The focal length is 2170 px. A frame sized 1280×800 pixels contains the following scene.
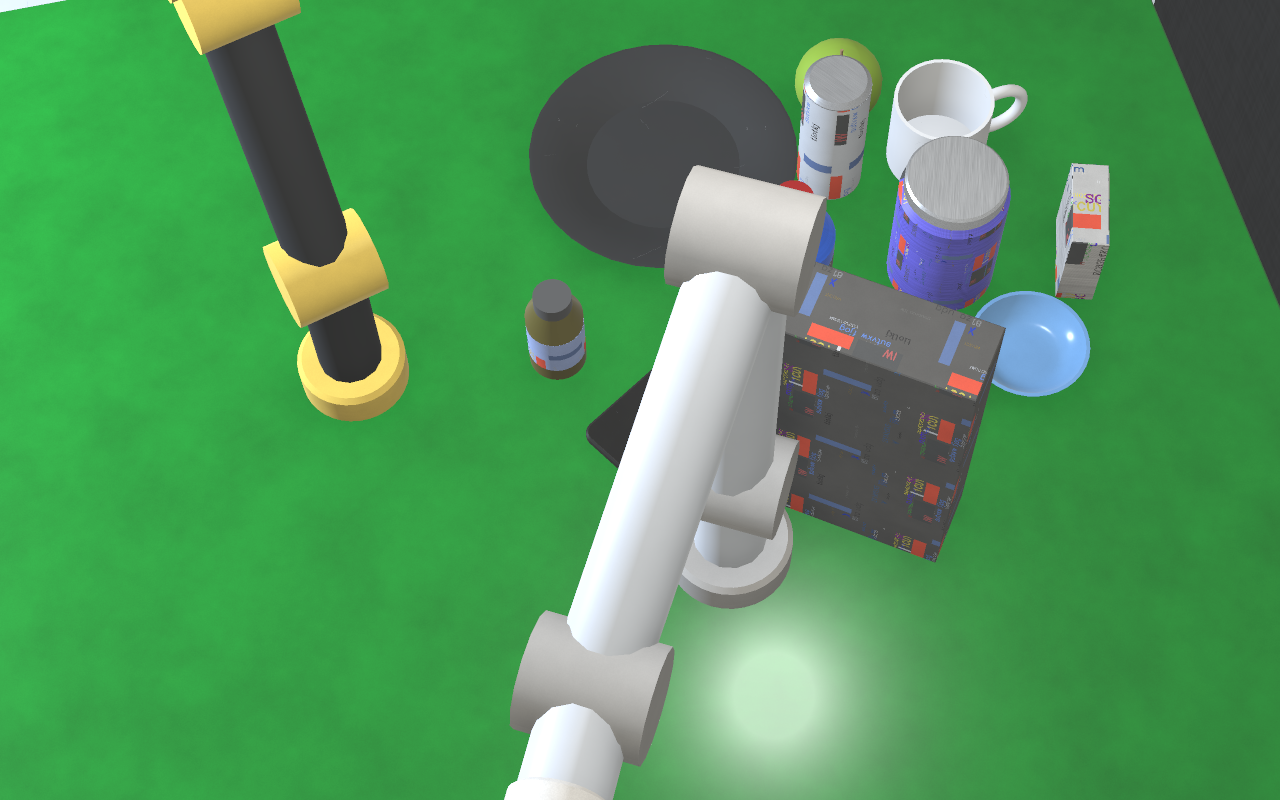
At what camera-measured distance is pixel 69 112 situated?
1.85 m

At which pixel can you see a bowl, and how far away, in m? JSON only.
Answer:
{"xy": [1037, 343], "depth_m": 1.719}

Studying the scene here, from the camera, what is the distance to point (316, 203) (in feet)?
4.96

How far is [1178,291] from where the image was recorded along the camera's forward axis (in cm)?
174.3

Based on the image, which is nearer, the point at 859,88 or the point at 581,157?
the point at 859,88

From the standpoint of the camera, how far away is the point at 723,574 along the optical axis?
159.8 cm

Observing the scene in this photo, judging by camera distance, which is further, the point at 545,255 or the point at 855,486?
the point at 545,255

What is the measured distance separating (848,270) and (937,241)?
0.13 m

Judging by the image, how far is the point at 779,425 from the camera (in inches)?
60.96

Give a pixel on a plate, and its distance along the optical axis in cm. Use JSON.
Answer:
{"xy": [650, 142], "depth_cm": 181.5}

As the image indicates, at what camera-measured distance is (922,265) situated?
168.1 cm

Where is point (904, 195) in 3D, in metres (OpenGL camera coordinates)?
(0.201, 0.156, -1.650)

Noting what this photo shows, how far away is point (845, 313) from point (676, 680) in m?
0.33

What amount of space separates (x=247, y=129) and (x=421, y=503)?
1.138 ft

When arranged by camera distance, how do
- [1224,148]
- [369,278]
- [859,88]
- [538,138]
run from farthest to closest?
1. [1224,148]
2. [538,138]
3. [859,88]
4. [369,278]

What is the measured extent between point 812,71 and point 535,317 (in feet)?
0.95

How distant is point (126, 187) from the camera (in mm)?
1809

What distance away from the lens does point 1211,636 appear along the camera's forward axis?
63.21 inches

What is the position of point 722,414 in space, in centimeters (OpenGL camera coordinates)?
(4.7, -0.8, -124.4)
